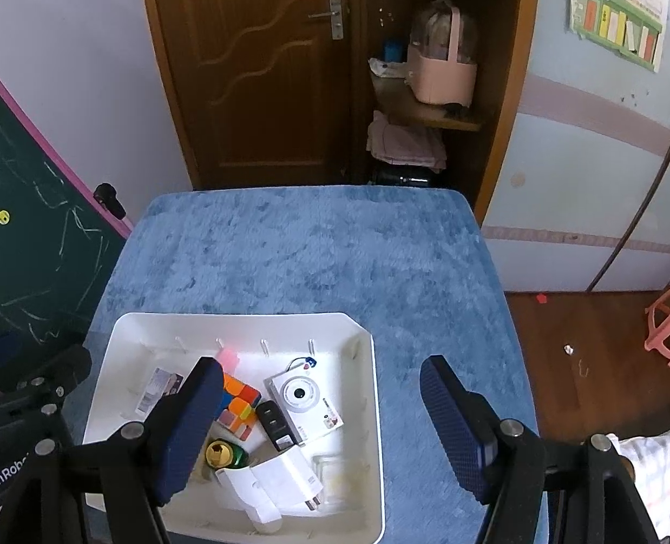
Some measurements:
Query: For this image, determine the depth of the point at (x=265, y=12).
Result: 992 mm.
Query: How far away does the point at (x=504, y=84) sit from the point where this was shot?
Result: 647 mm.
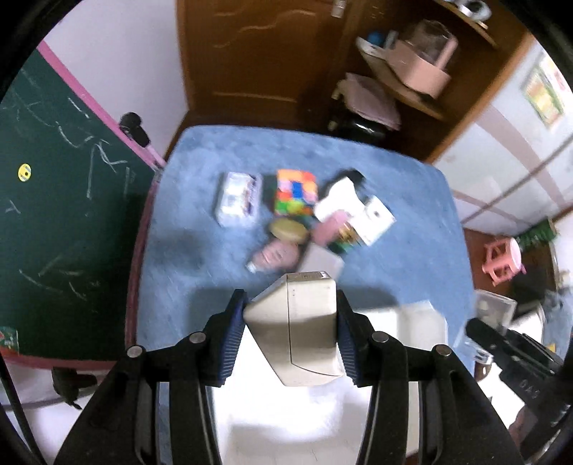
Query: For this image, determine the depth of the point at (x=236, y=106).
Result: 1210 mm.
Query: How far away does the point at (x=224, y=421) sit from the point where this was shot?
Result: 222 mm.
